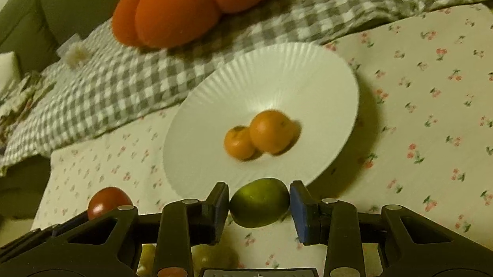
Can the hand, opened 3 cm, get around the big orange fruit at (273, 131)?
no
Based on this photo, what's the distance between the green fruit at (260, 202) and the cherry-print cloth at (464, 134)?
19.9 cm
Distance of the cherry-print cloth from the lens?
21.3 cm
